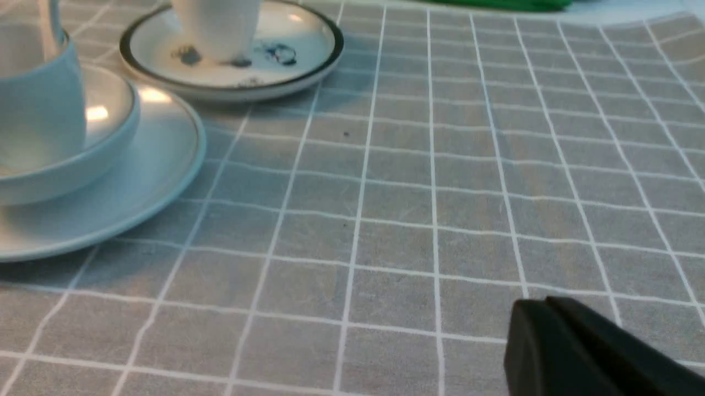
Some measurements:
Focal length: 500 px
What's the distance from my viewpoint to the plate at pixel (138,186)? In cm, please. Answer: Roughly 29.6 centimetres.
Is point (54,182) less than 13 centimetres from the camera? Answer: No.
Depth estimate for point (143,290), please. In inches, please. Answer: Roughly 10.2 inches.
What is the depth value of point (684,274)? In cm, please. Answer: Roughly 29.2 centimetres.
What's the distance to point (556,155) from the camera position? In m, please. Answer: Roughly 0.368 metres.
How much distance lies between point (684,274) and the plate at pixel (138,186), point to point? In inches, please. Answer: Roughly 12.7 inches.
